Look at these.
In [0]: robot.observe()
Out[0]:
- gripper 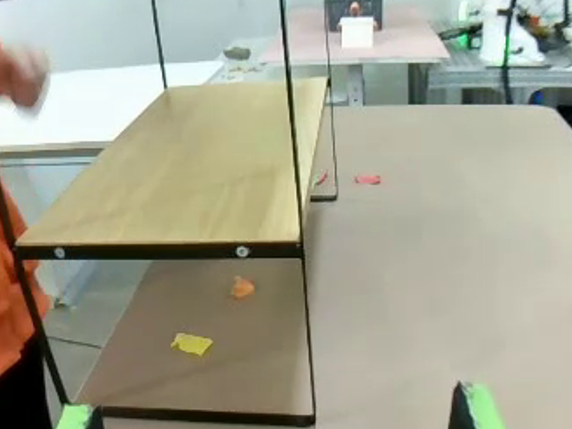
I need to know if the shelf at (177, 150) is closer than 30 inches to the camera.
yes
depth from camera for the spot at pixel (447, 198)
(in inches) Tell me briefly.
About 31.5 inches from the camera.
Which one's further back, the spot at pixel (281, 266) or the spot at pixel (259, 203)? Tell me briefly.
Probably the spot at pixel (281, 266).
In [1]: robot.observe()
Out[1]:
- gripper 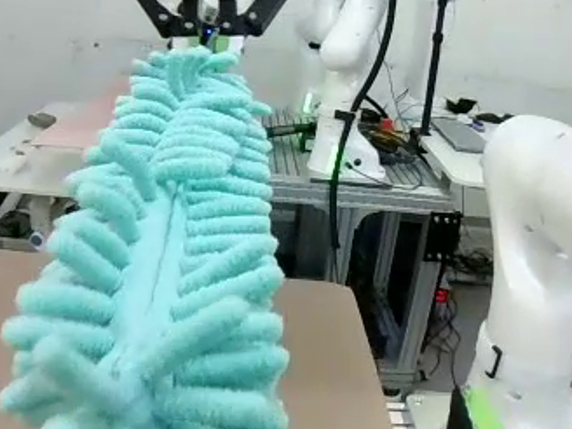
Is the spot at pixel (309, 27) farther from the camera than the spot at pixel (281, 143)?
yes
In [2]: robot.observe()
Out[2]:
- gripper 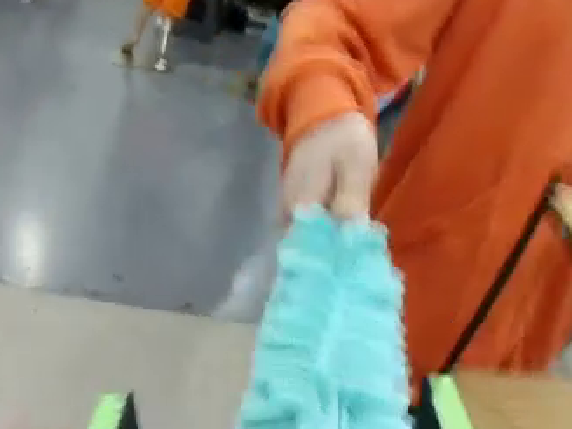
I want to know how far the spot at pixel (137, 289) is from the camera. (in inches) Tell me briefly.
That's 85.6 inches.
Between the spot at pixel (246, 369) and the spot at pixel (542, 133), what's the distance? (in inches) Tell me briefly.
Estimated: 60.9 inches.
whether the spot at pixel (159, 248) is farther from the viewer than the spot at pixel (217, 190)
no
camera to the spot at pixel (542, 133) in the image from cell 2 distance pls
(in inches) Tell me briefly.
Roughly 25.7 inches from the viewpoint.
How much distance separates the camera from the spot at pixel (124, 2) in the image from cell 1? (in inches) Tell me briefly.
Roughly 120.5 inches from the viewpoint.
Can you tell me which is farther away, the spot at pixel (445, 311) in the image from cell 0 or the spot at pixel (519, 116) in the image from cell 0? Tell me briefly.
I'd go with the spot at pixel (519, 116) in the image from cell 0.
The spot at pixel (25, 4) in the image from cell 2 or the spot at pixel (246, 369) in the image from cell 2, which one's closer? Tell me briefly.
The spot at pixel (246, 369) in the image from cell 2.
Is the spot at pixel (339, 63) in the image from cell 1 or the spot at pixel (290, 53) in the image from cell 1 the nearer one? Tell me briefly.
The spot at pixel (339, 63) in the image from cell 1 is in front.
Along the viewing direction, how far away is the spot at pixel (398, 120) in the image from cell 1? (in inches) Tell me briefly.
91.0 inches.
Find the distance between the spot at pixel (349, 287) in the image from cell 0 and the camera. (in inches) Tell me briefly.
Maybe 24.9 inches.
